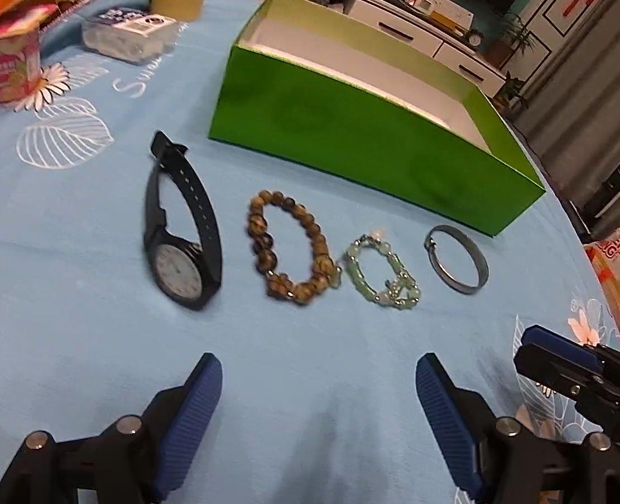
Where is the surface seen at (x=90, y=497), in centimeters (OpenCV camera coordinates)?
(-8.8, 9.5, 8.8)

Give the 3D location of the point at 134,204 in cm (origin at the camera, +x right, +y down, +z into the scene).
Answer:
(-9.8, -2.7, 17.3)

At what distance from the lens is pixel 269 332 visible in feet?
0.536

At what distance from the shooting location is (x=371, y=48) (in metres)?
0.342

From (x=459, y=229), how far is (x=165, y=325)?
24.7 centimetres

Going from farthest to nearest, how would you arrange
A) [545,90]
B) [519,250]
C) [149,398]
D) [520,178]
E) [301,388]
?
[545,90], [519,250], [520,178], [301,388], [149,398]

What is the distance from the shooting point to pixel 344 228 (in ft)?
0.735

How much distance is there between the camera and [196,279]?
14.1cm

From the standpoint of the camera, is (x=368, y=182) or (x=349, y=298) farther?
(x=368, y=182)

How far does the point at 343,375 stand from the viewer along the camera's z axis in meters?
0.165

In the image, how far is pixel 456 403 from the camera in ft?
0.273

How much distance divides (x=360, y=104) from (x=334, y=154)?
0.149 feet

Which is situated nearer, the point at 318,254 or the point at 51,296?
the point at 51,296

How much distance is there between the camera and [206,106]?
0.803 ft

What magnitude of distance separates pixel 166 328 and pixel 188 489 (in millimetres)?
73

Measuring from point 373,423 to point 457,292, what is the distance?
0.410ft

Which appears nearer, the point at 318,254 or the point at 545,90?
the point at 318,254

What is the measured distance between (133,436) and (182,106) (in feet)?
0.773

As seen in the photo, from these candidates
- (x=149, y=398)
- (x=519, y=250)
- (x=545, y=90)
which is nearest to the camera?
(x=149, y=398)

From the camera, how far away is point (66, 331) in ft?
0.401

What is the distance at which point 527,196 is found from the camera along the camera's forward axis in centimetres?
25.4

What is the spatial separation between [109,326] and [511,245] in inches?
13.89

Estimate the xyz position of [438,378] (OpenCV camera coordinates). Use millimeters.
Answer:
(40, 39, 96)
